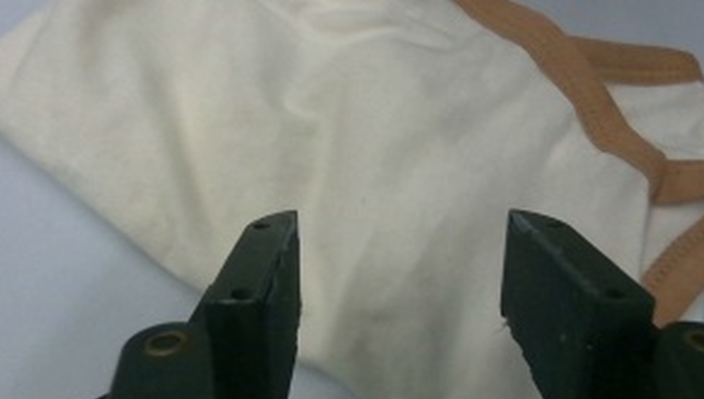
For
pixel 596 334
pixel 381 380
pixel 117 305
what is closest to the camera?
pixel 596 334

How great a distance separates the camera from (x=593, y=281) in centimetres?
7.3

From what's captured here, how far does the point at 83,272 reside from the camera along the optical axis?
0.160 meters

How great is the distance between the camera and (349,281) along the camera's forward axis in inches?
5.09

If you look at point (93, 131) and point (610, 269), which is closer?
point (610, 269)

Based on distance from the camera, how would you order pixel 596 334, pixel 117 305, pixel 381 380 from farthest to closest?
pixel 117 305 > pixel 381 380 > pixel 596 334

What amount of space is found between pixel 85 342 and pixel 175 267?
0.113ft

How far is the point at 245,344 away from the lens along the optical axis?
0.232 ft

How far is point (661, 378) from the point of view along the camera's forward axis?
0.063m

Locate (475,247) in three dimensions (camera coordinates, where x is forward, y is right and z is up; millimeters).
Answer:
(132, 31, -12)

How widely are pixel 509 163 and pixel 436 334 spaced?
2.03 inches

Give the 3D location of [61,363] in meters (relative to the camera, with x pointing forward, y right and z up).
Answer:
(0.149, -0.083, -0.047)

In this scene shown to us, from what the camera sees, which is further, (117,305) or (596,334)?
(117,305)

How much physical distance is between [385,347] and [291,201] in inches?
2.02

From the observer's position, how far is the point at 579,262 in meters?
0.079

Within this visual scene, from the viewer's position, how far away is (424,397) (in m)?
0.119

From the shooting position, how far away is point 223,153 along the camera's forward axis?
0.164 metres

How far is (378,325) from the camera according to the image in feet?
0.410

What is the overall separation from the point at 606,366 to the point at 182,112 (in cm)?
14.4

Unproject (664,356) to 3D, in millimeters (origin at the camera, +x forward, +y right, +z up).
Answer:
(64, 39, -20)

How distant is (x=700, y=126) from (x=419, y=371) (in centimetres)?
11.2

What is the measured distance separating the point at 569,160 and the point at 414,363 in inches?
2.77

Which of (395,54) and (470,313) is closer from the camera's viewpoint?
(470,313)
